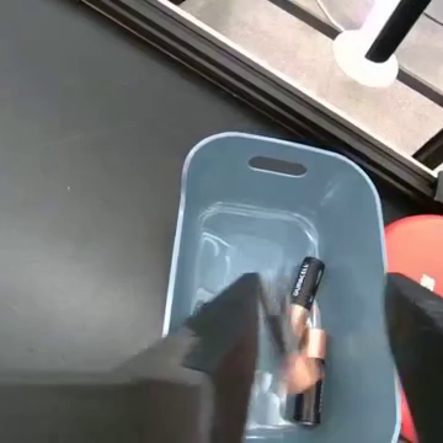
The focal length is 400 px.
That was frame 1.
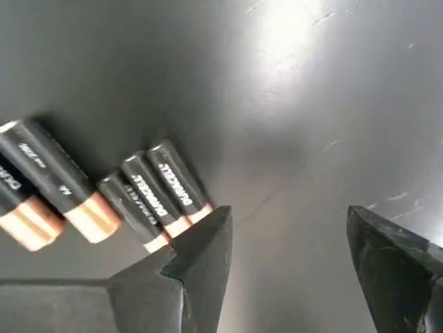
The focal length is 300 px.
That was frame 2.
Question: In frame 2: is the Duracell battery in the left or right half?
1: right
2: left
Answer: 2

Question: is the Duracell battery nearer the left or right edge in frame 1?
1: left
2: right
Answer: 2

